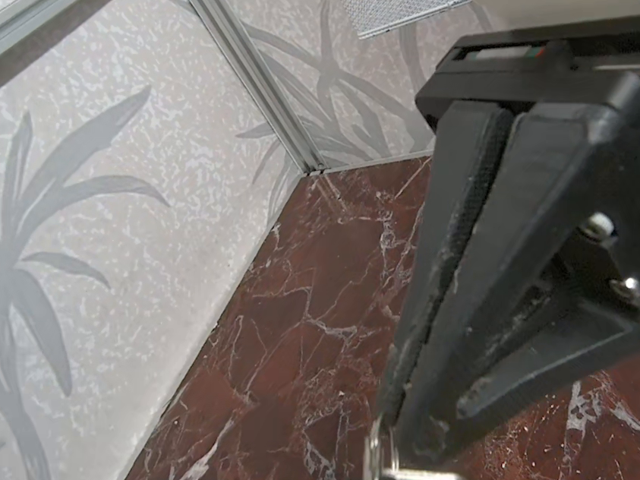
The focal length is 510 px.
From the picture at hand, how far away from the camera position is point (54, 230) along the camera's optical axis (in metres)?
0.601

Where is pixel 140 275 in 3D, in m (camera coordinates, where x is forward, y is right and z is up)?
(0.672, -0.221, -0.039)

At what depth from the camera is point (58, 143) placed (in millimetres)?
608

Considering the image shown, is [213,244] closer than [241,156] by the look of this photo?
Yes

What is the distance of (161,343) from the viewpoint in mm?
687

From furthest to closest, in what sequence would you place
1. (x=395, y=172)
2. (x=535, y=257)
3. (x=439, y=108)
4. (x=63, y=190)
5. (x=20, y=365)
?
(x=395, y=172) → (x=63, y=190) → (x=20, y=365) → (x=439, y=108) → (x=535, y=257)

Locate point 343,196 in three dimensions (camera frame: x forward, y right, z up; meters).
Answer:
(0.745, 0.038, 0.061)

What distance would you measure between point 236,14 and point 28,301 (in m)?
0.454

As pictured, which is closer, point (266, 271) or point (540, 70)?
point (540, 70)

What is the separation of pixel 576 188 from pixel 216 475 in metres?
0.510

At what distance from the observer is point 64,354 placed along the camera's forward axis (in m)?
0.602

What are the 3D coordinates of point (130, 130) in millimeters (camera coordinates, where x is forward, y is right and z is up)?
(674, -237, 132)

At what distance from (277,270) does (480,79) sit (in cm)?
59.0

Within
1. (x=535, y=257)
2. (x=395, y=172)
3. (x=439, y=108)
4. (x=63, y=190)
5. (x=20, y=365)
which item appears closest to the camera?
(x=535, y=257)

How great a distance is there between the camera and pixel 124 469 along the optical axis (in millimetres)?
618

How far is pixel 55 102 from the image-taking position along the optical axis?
606 mm

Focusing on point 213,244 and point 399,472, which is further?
point 213,244

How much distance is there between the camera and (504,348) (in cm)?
12.8

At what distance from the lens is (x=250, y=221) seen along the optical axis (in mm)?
813

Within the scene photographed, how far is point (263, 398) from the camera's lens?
1.850 feet

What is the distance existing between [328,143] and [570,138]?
0.789 metres

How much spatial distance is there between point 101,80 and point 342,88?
329 mm

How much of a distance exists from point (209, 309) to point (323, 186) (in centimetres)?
23.7
